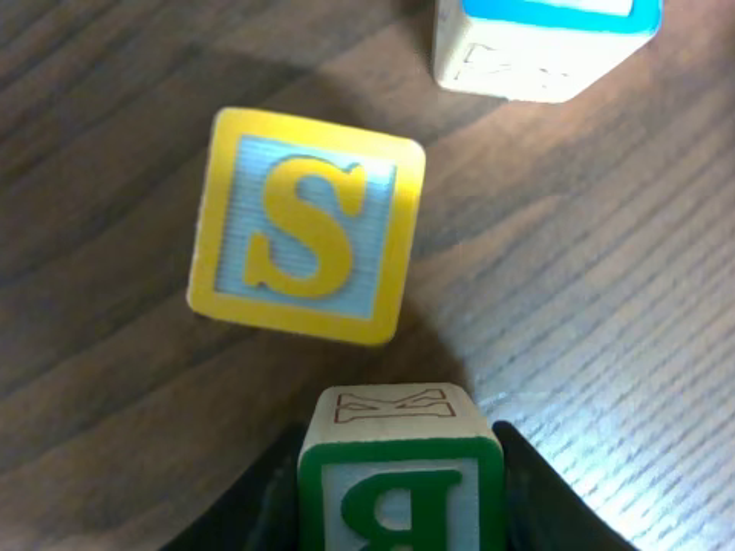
Hey, which is nearer the camera, point (388, 290) or point (129, 100)?
1. point (388, 290) 2. point (129, 100)
1
What's the camera's distance to point (179, 210)?
1. 185 mm 2. 52 mm 3. 28 mm 4. 98 mm
4
Checking: how far is point (677, 285) from my camera right now?
1. 101 mm 2. 47 mm
1
the camera and point (630, 317) less than 48 mm apart?
1. No 2. Yes
1
Could you estimate how far point (155, 421) is from the camera?
1. 184 mm 2. 339 mm 3. 626 mm 4. 100 mm
4
does point (218, 195) sit further than 110 mm away from the lens
1. No 2. Yes
1
